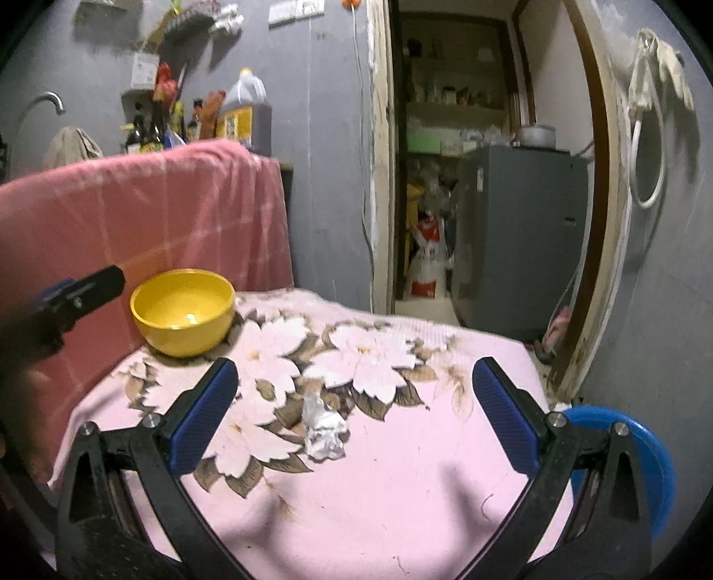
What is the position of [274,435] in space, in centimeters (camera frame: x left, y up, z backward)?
(6.4, -12.6, -19.7)

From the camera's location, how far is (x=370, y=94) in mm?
556

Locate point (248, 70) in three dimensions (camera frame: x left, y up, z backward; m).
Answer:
(0.248, 0.515, -0.478)

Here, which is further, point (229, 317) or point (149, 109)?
point (149, 109)

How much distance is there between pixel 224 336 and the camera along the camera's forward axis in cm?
32.6

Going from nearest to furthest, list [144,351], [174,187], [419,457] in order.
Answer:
[419,457], [144,351], [174,187]

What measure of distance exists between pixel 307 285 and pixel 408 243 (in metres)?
0.97

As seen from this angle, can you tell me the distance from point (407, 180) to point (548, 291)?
0.97 m

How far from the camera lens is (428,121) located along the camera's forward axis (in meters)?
1.63

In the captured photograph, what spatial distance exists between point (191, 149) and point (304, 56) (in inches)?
18.21

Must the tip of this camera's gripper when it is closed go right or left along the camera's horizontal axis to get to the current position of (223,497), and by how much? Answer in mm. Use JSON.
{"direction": "left", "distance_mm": 87}

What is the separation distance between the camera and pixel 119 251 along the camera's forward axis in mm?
237

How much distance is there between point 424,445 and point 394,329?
5.99 inches

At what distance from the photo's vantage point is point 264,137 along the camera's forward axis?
1.736 ft

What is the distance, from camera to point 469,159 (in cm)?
107.9

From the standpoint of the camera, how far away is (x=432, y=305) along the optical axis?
5.025ft

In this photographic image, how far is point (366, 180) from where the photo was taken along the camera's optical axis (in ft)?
2.09

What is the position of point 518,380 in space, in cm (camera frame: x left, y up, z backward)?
(-16.8, -9.7, -22.6)

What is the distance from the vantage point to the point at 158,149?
0.51 metres

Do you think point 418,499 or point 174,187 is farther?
point 174,187

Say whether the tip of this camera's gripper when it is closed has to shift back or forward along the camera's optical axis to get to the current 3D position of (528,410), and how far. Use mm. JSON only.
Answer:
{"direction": "back", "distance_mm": 60}

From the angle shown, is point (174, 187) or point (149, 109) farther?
point (149, 109)

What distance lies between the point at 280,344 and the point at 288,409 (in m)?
0.09

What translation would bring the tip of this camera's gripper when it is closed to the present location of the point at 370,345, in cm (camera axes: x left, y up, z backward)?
(-1.9, -2.7, -14.8)

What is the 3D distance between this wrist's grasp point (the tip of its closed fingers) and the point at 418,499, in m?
0.11

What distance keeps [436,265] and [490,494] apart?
59.55 inches

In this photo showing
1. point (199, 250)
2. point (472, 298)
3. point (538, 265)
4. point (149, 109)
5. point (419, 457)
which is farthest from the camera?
point (472, 298)
